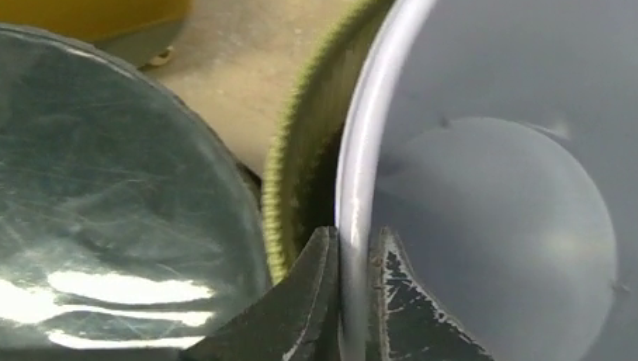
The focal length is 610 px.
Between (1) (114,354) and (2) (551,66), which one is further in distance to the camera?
(2) (551,66)

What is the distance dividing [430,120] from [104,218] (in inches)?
4.66

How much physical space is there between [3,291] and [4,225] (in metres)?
0.018

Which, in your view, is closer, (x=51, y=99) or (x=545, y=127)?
(x=51, y=99)

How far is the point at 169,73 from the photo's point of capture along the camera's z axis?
1.531ft

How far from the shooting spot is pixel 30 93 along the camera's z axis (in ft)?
0.592

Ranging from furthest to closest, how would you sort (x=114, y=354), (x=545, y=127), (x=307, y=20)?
1. (x=307, y=20)
2. (x=545, y=127)
3. (x=114, y=354)

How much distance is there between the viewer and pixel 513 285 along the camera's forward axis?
22.7 centimetres

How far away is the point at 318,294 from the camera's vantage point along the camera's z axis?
0.101m

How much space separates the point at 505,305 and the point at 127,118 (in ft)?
0.485

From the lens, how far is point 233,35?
47.5cm

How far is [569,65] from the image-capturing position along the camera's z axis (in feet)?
0.723

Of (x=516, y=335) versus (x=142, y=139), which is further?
(x=516, y=335)

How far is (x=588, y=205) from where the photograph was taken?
0.241m

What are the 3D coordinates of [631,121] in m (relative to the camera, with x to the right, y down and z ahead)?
(0.126, -0.023, 0.230)

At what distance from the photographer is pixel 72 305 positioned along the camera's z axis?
0.574 ft

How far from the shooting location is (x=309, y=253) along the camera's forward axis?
12.3cm

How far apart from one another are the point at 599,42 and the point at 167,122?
15.4 cm

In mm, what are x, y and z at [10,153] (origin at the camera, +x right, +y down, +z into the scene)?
(-84, -8, 176)

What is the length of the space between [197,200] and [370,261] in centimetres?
7.0

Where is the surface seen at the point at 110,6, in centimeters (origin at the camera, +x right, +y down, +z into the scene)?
(-11.0, -9.3, 33.3)

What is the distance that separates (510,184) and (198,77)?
296mm

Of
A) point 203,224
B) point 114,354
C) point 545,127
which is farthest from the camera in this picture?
point 545,127
